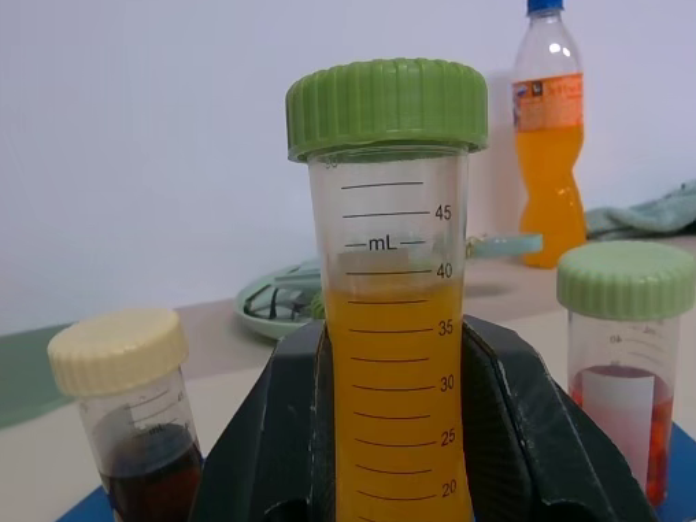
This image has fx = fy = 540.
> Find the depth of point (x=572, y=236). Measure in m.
I'd say 0.521 meters.
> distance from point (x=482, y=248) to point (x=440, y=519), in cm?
About 35.7 centimeters, straight-line.
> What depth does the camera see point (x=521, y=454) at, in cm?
That's 6.2 centimeters.
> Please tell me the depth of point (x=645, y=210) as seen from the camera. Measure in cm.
It's 58.3 centimeters away.
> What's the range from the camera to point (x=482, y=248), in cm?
Around 43.4 centimeters.
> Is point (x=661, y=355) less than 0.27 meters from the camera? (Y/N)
Y
